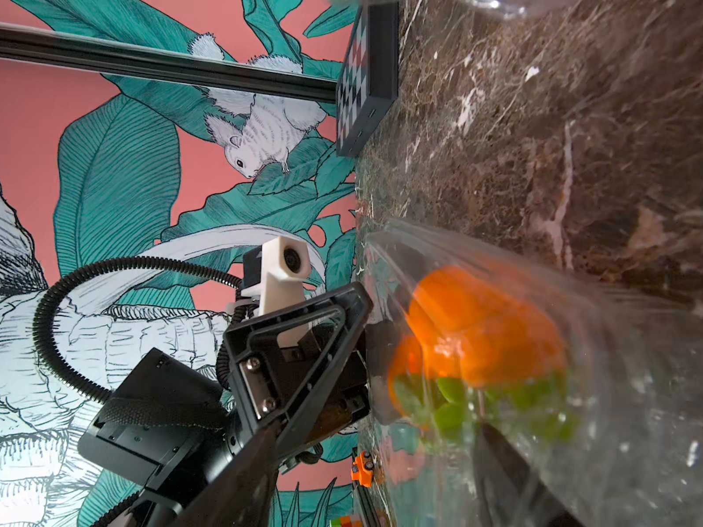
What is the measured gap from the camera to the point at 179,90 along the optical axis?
2.011ft

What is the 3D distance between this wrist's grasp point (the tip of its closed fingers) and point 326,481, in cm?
65.3

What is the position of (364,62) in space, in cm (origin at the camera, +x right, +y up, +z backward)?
(1.8, 23.4, -37.5)

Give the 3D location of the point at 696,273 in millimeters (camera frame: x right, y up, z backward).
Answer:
(113, -3, -88)

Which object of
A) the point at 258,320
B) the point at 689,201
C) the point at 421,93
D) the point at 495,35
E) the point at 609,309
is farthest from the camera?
the point at 421,93

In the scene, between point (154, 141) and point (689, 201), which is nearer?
point (689, 201)

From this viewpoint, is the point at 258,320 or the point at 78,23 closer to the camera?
the point at 258,320

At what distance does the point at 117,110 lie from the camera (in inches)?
23.26

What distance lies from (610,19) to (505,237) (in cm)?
9.9

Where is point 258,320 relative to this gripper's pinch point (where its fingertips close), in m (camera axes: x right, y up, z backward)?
(-0.054, 0.026, -0.058)

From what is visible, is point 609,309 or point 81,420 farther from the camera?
point 81,420

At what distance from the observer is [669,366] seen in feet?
0.31

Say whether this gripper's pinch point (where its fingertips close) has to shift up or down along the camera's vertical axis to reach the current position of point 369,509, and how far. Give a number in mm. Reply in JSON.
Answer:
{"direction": "down", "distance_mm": 334}

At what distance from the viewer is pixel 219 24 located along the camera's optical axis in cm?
51.6

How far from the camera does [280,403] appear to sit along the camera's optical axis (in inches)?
5.61

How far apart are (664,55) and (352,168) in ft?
1.95

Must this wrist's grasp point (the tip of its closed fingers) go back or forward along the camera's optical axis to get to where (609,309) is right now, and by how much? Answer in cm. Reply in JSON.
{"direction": "forward", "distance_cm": 2.1}

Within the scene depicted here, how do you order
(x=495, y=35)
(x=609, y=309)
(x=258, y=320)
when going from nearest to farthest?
(x=609, y=309), (x=258, y=320), (x=495, y=35)

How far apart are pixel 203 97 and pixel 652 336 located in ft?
2.42

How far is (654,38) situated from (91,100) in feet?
2.57

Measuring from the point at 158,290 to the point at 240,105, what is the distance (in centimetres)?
37.9

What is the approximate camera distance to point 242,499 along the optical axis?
0.234 feet

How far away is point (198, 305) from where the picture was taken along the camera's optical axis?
1.936 ft

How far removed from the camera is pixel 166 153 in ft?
1.97

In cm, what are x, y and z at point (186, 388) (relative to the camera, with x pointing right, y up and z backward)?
(-11.2, -8.1, -21.0)

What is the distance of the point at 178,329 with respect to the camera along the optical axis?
58.1 centimetres

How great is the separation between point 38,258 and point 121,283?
0.13m
